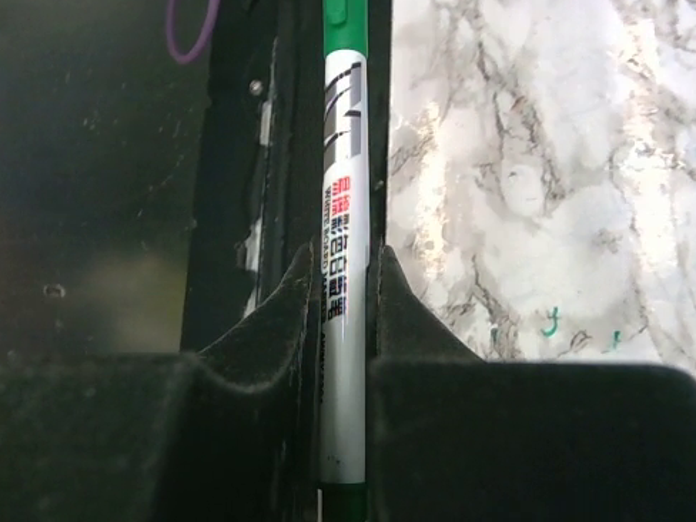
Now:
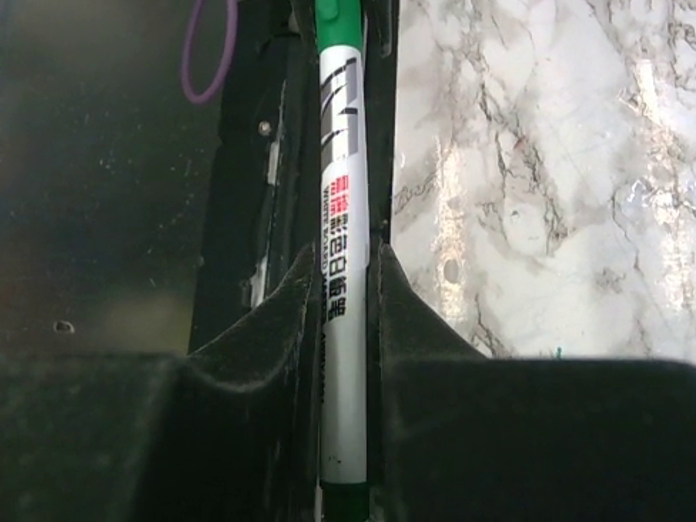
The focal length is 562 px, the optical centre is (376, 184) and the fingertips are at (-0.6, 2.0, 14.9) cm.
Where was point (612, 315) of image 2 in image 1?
[608, 275]
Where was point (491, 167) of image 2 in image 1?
[488, 128]
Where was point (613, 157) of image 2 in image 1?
[612, 118]
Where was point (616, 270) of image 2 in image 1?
[613, 230]
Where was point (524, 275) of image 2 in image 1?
[521, 236]
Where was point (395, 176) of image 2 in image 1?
[391, 137]
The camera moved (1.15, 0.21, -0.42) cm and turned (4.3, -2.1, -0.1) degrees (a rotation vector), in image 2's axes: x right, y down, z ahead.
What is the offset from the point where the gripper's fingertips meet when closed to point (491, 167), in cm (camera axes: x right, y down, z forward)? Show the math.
Same point in image 1: (488, 128)
Lens distortion: small
Corrected for the turn = (488, 128) rotated by (-4.3, 2.1, 0.1) degrees = (509, 170)
Parallax in x = 509 - 491 = 18 px
Pixels from centre = 509 - 376 = 133 px
Depth = (focal length * move right - pixels from centre * move ahead) / parallax = (562 * 1.15 - 133 * (-0.42)) / 18 = (646.3 - (-55.86)) / 18 = 702.16 / 18 = 39.0 cm
Right of the camera = (x - centre x) * depth / focal length = (491 - 376) * 39.0 / 562 = 8.0 cm
Down from the camera = (y - centre y) * depth / focal length = (167 - 184) * 39.0 / 562 = -1.2 cm
Offset = (right, down, depth) - fingertips = (8.0, -1.2, 39.0) - (-0.6, 2.0, 14.9) = (8.6, -3.2, 24.1) cm
Would closing now pinch that exact spot? no
